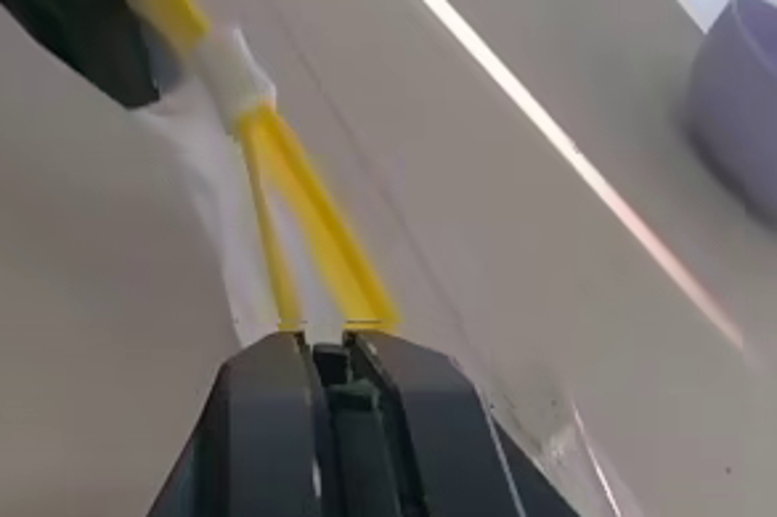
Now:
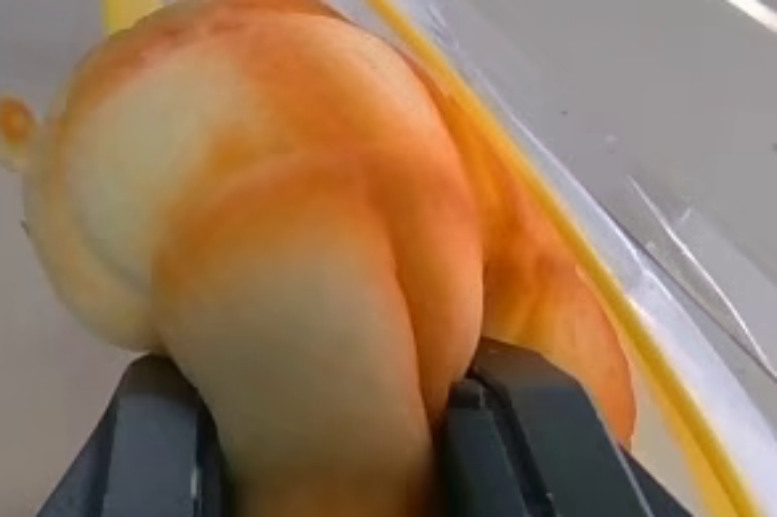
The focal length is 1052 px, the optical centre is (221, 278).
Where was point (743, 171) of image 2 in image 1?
[703, 496]
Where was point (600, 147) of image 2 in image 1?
[584, 449]
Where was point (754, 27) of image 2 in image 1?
[721, 343]
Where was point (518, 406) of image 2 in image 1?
on the gripper
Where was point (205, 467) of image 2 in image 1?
on the gripper
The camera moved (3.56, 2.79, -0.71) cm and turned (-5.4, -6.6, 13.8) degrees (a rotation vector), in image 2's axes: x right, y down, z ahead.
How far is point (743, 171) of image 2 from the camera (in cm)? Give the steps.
Same point in image 1: (703, 496)
Lens distortion: small
Without the rotation = (703, 496) rotated by (5.4, 6.6, -13.8) degrees = (881, 264)
Shift in x = 881 - 743 = 138 px
Pixels from centre = 881 - 221 = 660 px
Depth = (focal length * move right - pixels from centre * move ahead) / shift = (1052 * 3.56 - 660 * (-0.71)) / 138 = (3745.12 - (-468.6)) / 138 = 4213.72 / 138 = 30.5 cm
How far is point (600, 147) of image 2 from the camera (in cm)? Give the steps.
Same point in image 1: (584, 449)
Lens distortion: small
Without the rotation = (584, 449) rotated by (5.4, 6.6, -13.8) degrees = (742, 245)
Shift in x = 742 - 600 = 142 px
Pixels from centre = 742 - 221 = 521 px
Depth = (focal length * move right - pixels from centre * move ahead) / shift = (1052 * 3.56 - 521 * (-0.71)) / 142 = (3745.12 - (-369.91)) / 142 = 4115.03 / 142 = 29.0 cm
